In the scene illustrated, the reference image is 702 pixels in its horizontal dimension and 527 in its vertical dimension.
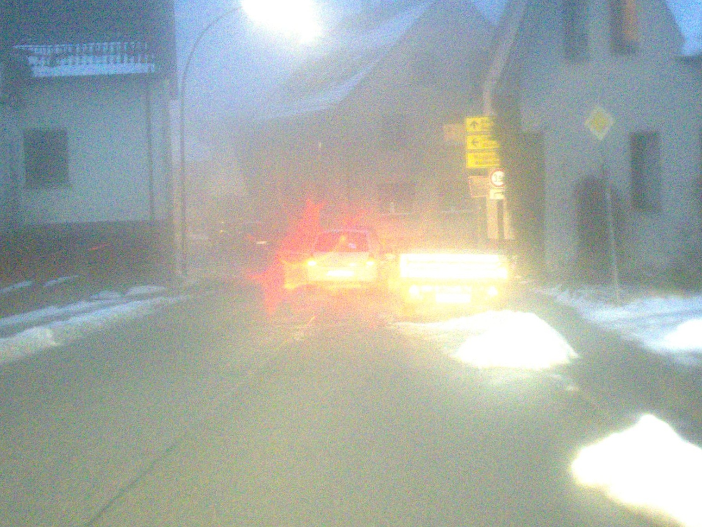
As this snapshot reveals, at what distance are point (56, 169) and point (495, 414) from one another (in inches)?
934

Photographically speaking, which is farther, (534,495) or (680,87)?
(680,87)

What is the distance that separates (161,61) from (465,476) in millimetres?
26041

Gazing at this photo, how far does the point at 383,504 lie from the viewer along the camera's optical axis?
8.77 metres

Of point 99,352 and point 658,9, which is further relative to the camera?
point 658,9

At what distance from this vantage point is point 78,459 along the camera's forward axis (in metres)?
10.2

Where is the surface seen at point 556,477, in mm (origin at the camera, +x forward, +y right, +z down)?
(9610, 1243, 1283)

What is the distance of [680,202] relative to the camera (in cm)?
2912

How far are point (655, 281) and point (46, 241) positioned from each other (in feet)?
35.4

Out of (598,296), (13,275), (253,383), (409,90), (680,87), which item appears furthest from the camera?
(409,90)

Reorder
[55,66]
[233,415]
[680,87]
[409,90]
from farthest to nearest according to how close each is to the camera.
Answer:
[409,90]
[55,66]
[680,87]
[233,415]

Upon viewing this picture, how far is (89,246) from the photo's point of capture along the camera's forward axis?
2876 centimetres

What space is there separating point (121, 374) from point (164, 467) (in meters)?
6.25

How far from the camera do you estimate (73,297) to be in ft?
88.5

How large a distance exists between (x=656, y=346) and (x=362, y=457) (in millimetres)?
7893

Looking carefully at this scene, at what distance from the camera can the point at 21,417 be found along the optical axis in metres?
12.4

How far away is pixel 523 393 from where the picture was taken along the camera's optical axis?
1428 cm

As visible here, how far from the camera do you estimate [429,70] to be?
4780cm

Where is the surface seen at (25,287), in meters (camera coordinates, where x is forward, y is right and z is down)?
(24.48, -5.03, 0.37)

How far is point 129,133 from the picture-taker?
35.0m

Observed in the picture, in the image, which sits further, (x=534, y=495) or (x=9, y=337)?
(x=9, y=337)

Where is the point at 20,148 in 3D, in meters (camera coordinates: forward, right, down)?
(32.34, -6.73, -2.33)

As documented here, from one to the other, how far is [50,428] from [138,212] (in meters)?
23.3
